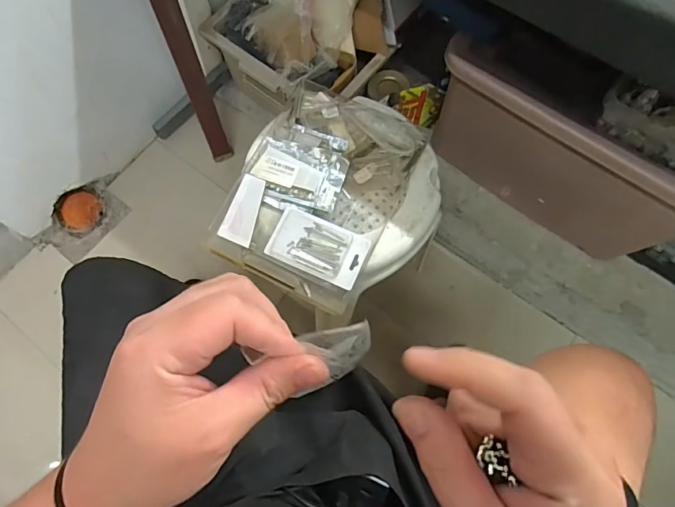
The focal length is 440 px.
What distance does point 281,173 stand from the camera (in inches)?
26.92

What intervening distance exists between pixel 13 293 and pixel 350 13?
106.5 cm

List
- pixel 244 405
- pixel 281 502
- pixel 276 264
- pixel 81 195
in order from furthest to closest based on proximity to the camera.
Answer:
pixel 81 195
pixel 276 264
pixel 281 502
pixel 244 405

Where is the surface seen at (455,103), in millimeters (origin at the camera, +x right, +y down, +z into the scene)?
(265, -343, 1037)

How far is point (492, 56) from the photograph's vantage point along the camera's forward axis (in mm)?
862

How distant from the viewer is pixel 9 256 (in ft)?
3.374

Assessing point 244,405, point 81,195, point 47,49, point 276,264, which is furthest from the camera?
point 81,195

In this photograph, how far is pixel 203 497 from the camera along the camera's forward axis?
0.396 meters

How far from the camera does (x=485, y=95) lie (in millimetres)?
912

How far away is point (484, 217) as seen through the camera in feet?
3.846

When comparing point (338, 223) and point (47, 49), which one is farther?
point (47, 49)

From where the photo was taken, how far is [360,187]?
2.318 feet

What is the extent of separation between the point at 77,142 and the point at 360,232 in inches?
30.22

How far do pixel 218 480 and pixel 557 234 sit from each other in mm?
1012

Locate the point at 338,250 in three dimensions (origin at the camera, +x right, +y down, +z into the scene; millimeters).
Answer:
(-1, -4, 643)

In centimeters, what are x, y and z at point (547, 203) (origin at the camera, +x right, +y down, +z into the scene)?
(49.3, -11.9, 109.8)

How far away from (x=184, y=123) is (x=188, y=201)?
21.9cm

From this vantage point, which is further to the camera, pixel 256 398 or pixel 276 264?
pixel 276 264

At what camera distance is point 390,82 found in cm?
112.1

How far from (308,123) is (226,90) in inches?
24.31

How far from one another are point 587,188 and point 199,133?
0.969m

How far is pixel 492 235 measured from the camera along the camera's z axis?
1162 millimetres

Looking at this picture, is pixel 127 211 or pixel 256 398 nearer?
pixel 256 398
